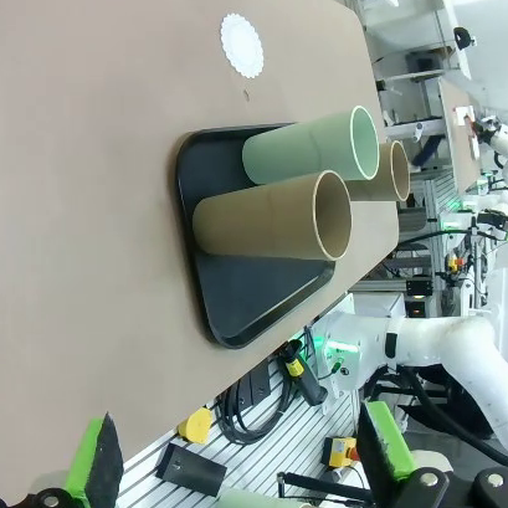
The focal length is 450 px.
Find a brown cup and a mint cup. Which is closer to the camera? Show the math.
Brown cup: pixel (297, 217), depth ≈ 39.9 cm
Mint cup: pixel (339, 143), depth ≈ 47.2 cm
Compare the depths: 39.9 < 47.2
Closer to the camera: brown cup
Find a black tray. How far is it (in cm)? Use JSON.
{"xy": [245, 292], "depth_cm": 57.2}
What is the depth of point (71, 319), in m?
0.380
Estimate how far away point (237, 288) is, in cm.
56.0
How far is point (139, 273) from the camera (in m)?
0.443
